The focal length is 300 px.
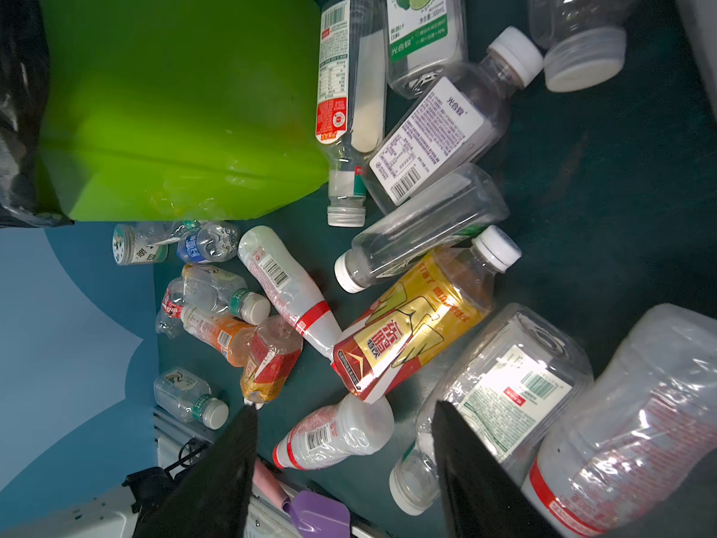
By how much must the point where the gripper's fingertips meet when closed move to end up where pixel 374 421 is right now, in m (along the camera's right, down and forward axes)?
(0.022, 0.092, 0.206)

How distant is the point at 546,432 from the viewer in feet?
0.713

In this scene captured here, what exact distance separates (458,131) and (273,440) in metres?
0.467

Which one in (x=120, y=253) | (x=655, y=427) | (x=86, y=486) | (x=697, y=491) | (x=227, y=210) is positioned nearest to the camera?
(x=655, y=427)

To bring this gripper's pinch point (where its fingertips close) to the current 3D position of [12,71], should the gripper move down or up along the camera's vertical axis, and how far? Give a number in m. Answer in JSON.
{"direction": "up", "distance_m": 0.127}

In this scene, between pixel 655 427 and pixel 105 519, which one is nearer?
pixel 655 427

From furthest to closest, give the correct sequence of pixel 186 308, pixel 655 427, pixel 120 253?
pixel 120 253 > pixel 186 308 > pixel 655 427

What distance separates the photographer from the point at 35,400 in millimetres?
588

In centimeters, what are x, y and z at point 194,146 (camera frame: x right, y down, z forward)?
(-12.7, -8.9, 21.9)

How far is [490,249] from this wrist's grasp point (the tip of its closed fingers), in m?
0.176

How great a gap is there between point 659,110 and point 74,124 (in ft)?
1.192

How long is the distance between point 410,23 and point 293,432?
42.3 cm

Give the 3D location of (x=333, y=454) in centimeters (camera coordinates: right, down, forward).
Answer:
(-2.7, 17.6, 32.3)

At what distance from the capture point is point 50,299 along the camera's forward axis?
0.603 m

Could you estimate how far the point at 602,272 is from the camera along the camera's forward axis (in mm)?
229

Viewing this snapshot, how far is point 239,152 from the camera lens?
0.249 metres

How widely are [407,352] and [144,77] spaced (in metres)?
0.259

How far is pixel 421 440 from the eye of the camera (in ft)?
0.897

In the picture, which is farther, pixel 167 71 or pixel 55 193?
pixel 55 193

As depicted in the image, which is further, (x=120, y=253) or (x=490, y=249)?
(x=120, y=253)

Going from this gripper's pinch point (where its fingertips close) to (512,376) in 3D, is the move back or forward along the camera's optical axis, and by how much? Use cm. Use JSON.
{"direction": "forward", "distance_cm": 11.5}

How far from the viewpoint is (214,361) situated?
56.7cm

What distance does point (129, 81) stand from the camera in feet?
0.545

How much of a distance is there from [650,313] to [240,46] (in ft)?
1.114

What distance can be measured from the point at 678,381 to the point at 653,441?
0.034 meters

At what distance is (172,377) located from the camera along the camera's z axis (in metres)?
0.562

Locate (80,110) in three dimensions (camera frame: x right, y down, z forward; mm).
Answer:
(-158, -84, 155)
